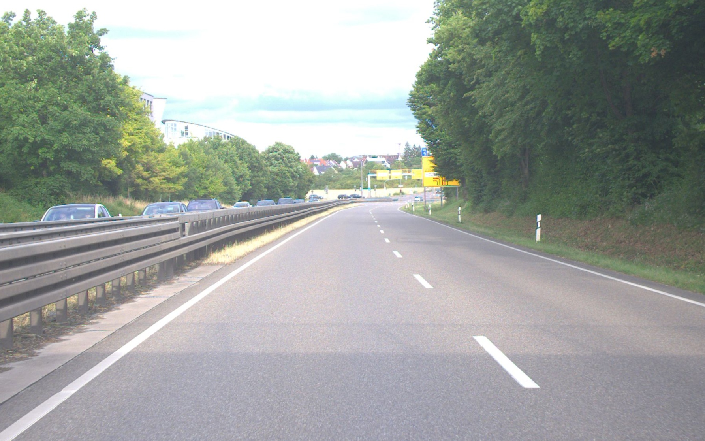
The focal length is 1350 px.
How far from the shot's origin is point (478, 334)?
48.8ft

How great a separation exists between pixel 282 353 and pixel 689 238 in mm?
27315

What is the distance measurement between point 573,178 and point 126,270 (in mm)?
49111

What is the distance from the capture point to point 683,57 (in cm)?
3443

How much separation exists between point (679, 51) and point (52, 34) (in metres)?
51.1

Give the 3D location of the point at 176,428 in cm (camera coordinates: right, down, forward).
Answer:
(-115, 134, 883)

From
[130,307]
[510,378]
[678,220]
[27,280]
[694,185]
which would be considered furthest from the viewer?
[694,185]

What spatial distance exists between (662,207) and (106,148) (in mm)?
40611

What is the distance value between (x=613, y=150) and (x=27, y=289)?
124 feet

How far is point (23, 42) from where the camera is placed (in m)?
78.0

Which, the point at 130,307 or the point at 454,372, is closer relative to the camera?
the point at 454,372

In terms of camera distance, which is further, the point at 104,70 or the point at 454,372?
the point at 104,70

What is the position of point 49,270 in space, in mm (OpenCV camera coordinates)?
(-2942, 477, 13130)

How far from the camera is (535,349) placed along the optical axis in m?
13.4

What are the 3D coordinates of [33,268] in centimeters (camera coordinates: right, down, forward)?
(-298, 45, 1264)

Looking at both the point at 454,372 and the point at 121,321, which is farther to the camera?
the point at 121,321

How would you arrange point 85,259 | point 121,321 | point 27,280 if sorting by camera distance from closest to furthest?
point 27,280
point 85,259
point 121,321

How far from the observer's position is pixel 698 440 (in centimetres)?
855

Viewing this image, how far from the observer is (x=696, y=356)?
506 inches

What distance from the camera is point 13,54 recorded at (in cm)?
7472

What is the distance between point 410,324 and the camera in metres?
16.0

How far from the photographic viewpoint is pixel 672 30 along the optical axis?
1264 inches

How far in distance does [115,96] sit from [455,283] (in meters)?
55.2
